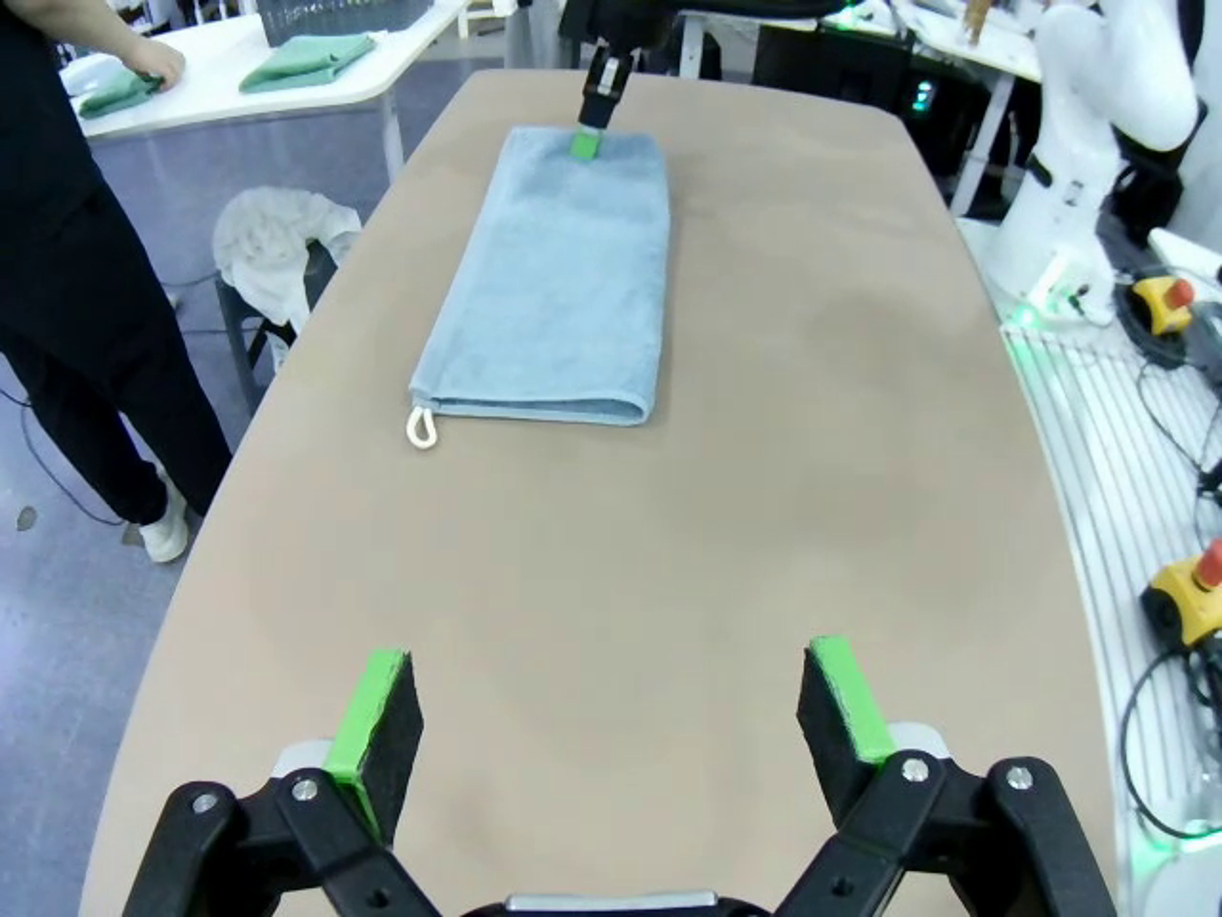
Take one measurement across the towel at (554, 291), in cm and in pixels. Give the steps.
True size ~ 17.5 cm
Endpoints: (452, 285), (663, 299)
Apparent size = sqrt((663 - 452)**2 + (299 - 285)**2) = 211 px
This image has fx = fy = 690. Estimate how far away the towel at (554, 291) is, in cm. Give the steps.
Distance from the camera = focal length * true size / apparent size = 690 * 17.5 / 211 = 57.2 cm
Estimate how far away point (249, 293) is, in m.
1.264
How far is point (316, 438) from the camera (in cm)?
45.8
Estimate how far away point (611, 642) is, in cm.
37.7
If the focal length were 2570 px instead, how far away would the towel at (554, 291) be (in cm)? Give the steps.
Distance from the camera = focal length * true size / apparent size = 2570 * 17.5 / 211 = 213.2 cm
